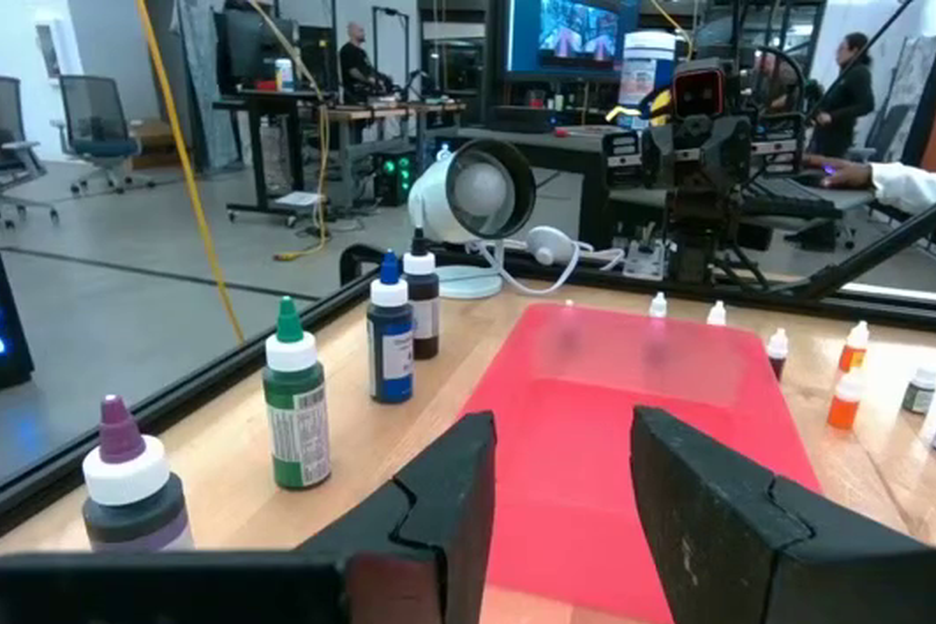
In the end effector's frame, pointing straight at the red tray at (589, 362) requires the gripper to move down.
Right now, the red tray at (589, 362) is 0.368 m from the gripper tips.
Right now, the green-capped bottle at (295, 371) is 0.246 m from the gripper tips.
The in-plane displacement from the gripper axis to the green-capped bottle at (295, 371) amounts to 0.129 m left and 0.078 m down.
